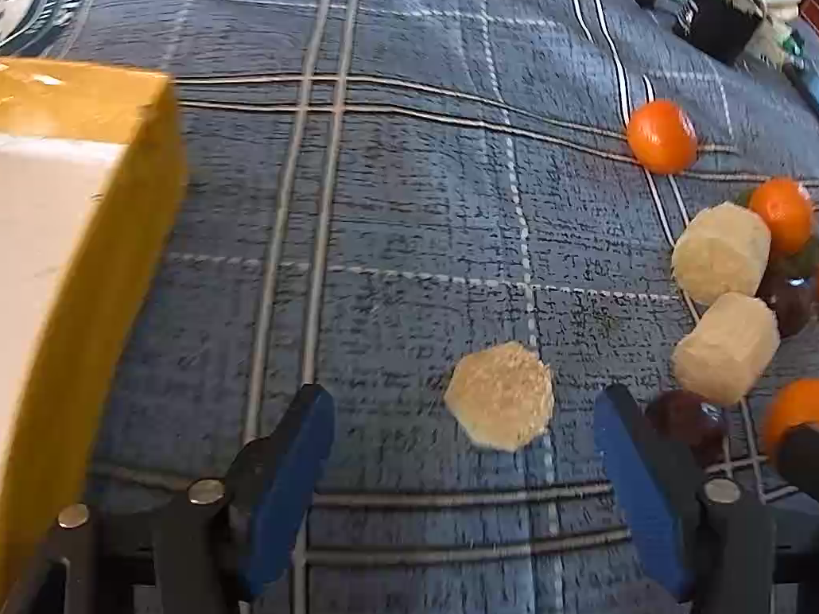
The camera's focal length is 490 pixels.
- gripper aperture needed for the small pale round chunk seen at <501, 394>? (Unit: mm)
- around 29 millimeters
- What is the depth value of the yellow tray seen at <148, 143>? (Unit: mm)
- around 112 millimeters
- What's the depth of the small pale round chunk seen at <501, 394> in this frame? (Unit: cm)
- around 12.5 centimeters
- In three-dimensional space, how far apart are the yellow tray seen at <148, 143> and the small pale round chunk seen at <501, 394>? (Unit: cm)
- around 11.9 centimeters
